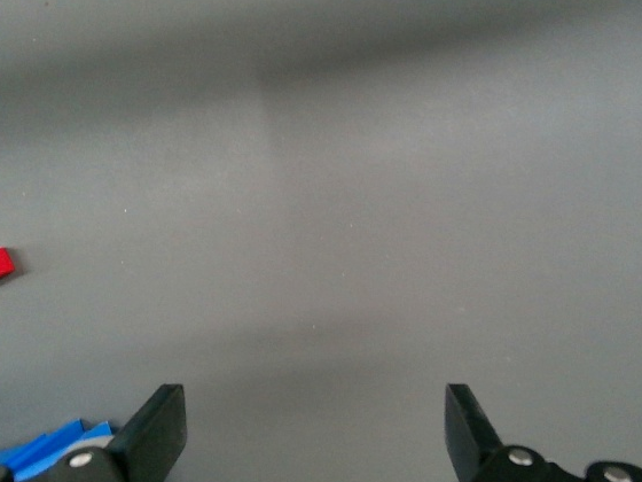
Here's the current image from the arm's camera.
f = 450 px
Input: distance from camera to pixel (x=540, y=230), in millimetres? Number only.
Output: 534
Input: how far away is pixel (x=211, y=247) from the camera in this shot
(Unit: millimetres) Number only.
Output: 590
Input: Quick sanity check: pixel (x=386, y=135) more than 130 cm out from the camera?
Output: No
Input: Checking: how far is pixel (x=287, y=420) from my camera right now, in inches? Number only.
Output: 24.0
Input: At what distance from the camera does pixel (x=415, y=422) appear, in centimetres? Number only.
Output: 58.6
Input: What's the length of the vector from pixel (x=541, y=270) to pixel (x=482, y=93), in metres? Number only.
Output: 0.228
